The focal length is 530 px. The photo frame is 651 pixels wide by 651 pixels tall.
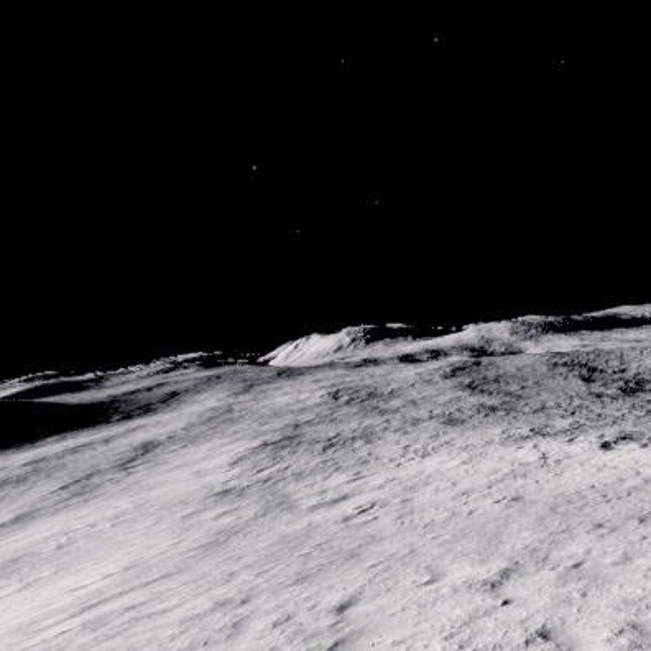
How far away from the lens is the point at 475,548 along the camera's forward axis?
11992 millimetres

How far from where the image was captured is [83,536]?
31713mm

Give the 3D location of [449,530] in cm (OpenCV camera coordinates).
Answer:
(334, 563, 1417)

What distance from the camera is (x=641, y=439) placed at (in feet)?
84.7

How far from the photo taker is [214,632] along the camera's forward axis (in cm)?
1000

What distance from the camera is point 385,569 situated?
38.4ft

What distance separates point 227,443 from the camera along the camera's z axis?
59239 millimetres

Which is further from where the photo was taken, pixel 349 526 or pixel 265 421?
pixel 265 421

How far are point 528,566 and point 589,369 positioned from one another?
238ft

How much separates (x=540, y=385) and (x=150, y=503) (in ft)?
165

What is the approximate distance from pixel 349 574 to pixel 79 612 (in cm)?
806

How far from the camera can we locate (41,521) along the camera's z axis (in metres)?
40.4

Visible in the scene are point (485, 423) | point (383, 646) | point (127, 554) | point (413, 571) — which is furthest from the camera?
point (485, 423)

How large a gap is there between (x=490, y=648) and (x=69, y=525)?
3748 cm

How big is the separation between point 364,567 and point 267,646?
3866 mm

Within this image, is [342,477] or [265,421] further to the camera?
[265,421]

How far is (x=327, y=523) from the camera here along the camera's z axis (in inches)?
731

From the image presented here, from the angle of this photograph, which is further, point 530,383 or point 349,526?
point 530,383

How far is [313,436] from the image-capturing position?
54.4 metres

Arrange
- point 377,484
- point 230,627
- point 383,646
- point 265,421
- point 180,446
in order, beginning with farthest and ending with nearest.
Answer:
point 265,421
point 180,446
point 377,484
point 230,627
point 383,646

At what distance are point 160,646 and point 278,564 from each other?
4752mm

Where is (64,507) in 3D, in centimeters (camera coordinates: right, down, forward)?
(-2219, 1574, 4383)

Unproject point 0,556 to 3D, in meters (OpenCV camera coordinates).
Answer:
(-20.70, 14.93, 32.66)
